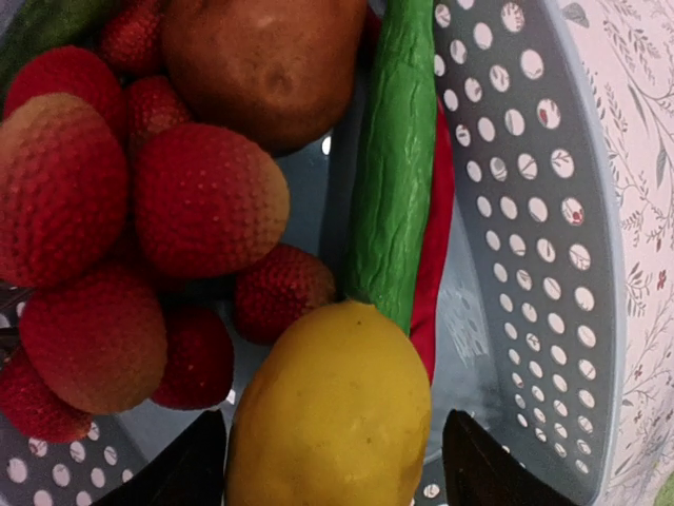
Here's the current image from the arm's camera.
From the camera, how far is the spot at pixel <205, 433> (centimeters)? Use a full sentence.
Along the camera's viewing axis, the spot at pixel <205, 433> is 8.0 cm out.

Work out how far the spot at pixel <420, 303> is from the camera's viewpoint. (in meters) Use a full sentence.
The depth of the spot at pixel <420, 303> is 0.127 m.

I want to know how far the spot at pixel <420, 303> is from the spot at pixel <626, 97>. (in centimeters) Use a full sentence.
Going straight from the spot at pixel <420, 303> to the spot at pixel <626, 97> covers 21.2 cm.

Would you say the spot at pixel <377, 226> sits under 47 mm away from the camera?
no

